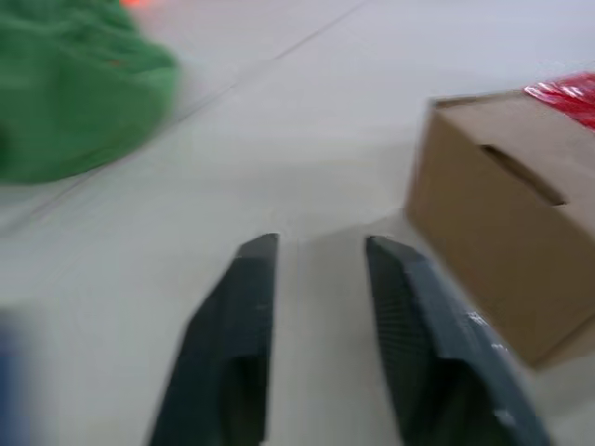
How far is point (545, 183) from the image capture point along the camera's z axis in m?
0.113

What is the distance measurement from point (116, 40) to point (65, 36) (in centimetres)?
4.8

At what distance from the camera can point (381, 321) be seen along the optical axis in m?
0.082

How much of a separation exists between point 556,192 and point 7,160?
0.822 feet

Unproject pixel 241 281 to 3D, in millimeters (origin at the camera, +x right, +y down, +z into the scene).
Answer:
(-11, 11, 70)

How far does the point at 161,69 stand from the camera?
0.257 metres

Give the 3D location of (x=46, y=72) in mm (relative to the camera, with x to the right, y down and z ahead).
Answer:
(-126, -77, 181)

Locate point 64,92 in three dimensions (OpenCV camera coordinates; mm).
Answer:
(-119, -68, 185)

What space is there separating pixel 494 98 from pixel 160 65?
0.219 meters

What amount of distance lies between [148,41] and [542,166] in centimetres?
27.4

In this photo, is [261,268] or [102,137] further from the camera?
[102,137]

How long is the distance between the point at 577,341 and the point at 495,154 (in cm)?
6.7

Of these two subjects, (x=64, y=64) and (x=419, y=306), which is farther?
(x=64, y=64)

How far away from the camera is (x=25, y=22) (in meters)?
0.182

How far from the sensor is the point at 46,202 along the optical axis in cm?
20.4

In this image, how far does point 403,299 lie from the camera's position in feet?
0.225

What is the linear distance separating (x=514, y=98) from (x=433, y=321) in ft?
0.455

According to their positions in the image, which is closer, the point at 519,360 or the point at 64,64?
the point at 519,360

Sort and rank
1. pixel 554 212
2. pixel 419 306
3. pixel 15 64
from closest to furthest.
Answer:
pixel 419 306, pixel 554 212, pixel 15 64

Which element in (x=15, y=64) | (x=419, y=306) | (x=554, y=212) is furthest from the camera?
(x=15, y=64)

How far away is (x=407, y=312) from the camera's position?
66 mm

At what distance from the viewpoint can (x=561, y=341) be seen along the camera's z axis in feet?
0.386

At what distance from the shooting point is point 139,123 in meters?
0.221
